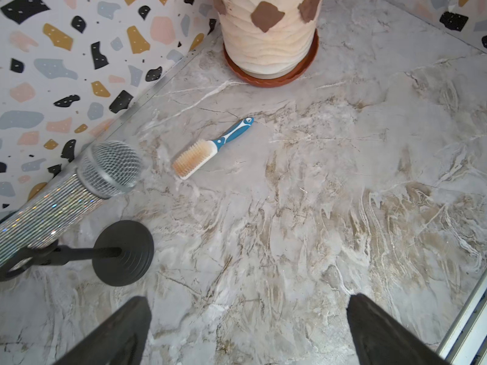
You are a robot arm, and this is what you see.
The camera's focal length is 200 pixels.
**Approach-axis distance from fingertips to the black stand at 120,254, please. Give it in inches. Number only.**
8.7

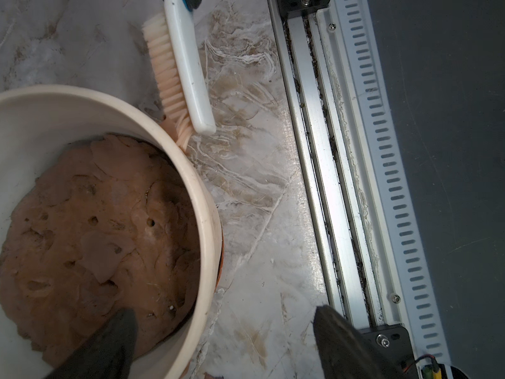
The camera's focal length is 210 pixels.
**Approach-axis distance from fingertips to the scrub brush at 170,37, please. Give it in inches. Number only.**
4.3

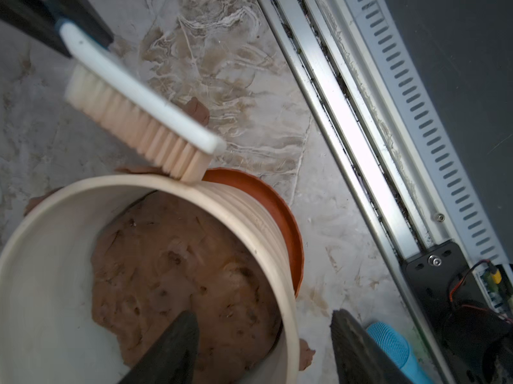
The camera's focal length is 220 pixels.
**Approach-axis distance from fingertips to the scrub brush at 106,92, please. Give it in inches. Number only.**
2.3

